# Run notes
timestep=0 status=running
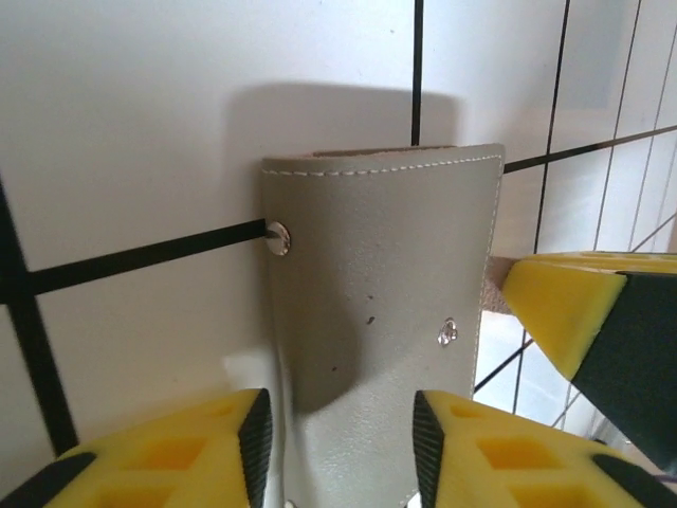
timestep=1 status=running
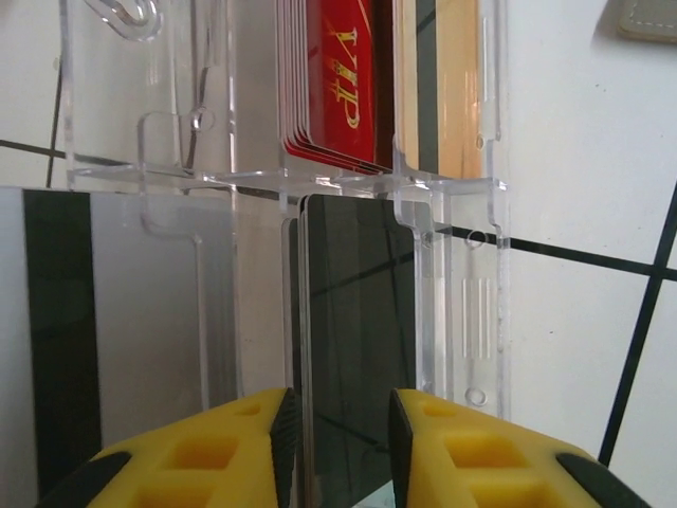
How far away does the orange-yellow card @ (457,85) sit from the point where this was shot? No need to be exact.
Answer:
136 mm
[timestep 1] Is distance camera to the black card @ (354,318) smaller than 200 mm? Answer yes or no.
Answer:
yes
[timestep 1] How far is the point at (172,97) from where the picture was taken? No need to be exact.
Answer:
208 mm
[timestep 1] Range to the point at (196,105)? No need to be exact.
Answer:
203 mm
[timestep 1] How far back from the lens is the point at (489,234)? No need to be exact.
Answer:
157 mm
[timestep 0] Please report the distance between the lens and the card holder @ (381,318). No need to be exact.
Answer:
98 mm
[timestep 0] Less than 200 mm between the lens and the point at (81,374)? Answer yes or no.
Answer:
yes
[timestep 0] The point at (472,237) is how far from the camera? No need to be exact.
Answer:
118 mm
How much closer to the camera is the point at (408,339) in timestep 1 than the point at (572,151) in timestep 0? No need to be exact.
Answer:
81 mm
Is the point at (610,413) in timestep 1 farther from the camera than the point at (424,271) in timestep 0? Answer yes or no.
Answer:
yes
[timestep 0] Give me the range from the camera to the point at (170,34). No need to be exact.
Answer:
71 mm
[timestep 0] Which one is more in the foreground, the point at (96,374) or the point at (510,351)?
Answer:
the point at (96,374)
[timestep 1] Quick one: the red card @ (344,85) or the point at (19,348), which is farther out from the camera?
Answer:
the red card @ (344,85)
